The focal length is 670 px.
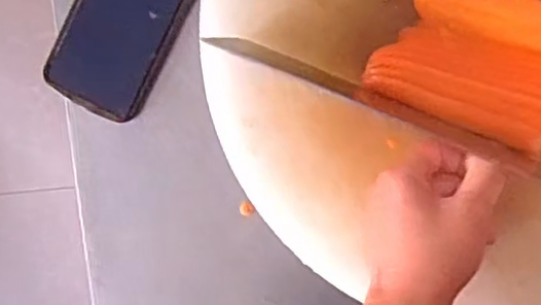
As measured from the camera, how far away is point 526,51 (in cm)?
41.5

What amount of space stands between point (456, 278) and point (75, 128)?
296mm

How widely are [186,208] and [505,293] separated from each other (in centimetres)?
23.9

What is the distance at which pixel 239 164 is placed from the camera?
0.475 m

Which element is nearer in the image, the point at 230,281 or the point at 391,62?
the point at 391,62

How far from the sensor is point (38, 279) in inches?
55.76

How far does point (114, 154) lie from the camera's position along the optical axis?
0.509 meters

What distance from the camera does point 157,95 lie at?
0.496 metres

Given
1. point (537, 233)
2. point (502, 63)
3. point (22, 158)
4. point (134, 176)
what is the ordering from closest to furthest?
point (502, 63), point (537, 233), point (134, 176), point (22, 158)

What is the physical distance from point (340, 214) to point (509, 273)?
4.79 inches

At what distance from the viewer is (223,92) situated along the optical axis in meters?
0.465

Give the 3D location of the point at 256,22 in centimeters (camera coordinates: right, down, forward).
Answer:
(-1.0, -9.0, 45.4)

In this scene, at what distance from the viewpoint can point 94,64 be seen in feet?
1.596

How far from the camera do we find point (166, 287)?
53.5 cm

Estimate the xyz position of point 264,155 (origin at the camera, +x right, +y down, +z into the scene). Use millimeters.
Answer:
(-4, 1, 471)

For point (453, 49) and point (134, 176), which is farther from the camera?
point (134, 176)

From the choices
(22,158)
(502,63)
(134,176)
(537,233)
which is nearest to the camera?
(502,63)

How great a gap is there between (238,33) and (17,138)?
1199 mm

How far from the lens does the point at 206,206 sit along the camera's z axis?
0.519 metres

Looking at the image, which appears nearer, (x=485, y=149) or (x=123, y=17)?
(x=485, y=149)

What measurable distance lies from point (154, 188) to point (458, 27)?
253mm

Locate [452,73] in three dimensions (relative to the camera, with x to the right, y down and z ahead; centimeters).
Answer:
(11.6, -5.1, 42.7)

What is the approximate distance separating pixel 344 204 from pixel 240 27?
142 mm
